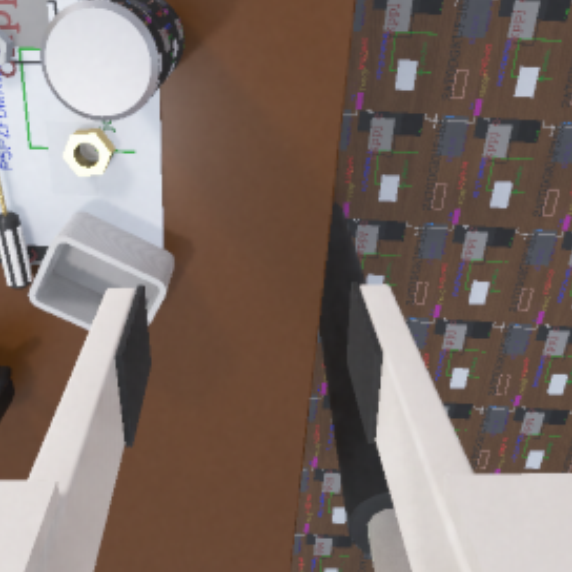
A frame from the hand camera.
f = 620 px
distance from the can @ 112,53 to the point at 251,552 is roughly 550 millimeters
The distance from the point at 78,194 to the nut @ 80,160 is 34 millimeters.
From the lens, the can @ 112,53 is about 315 millimeters away.
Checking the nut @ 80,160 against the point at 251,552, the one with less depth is the nut @ 80,160.
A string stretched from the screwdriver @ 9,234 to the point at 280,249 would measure 219 millimeters.
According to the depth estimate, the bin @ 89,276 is 514 millimeters from the camera.
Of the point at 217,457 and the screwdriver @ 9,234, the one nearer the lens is the screwdriver @ 9,234.
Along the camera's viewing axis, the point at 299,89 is 449 millimeters out.
